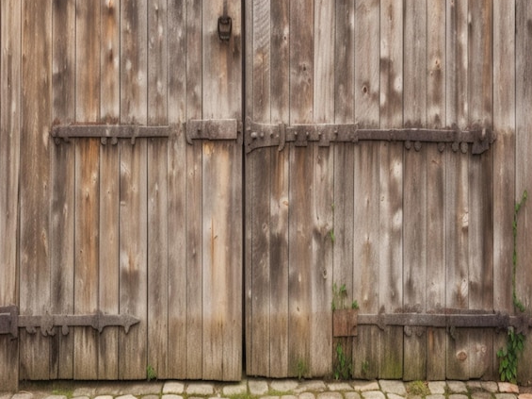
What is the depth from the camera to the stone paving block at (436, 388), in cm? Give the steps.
Edges: (428, 386), (445, 386)
True span parallel to the image plane ~ 9.5 cm
Span in the image = 445 - 428 = 17 px
Focal length ~ 710 px
Depth = focal length * true span / span in the image = 710 * 9.5 / 17 = 396.8 cm
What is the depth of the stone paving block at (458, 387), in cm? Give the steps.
Edges: (447, 386), (466, 387)
True span parallel to the image plane ~ 10.5 cm
Span in the image = sqrt((466 - 447)**2 + (387 - 386)**2) = 19 px
Depth = focal length * true span / span in the image = 710 * 10.5 / 19 = 392.4 cm
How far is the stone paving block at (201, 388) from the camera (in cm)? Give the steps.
Edges: (186, 387), (213, 390)
True span parallel to the image plane ~ 14.4 cm
Span in the image = sqrt((213 - 186)**2 + (390 - 387)**2) = 27 px
Depth = focal length * true span / span in the image = 710 * 14.4 / 27 = 378.7 cm
